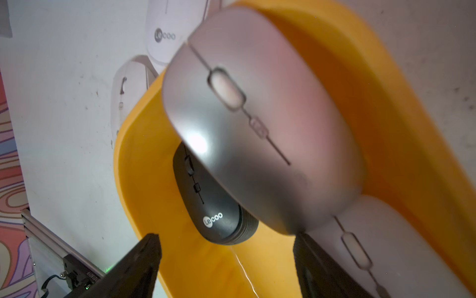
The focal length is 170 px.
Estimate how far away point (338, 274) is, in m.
0.065
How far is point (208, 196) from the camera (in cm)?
13.9
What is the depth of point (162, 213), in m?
0.148
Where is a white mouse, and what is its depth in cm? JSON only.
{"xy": [133, 80], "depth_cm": 16.6}
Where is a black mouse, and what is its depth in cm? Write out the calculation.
Pixel: (223, 222)
Edges: (173, 170), (243, 241)
Size in pixels = sqrt((243 - 173)^2 + (241 - 170)^2) = 100 px
True size ≈ 8.8 cm
Depth = focal length * true size / size in pixels = 170 * 8.8 / 100 = 15.0 cm
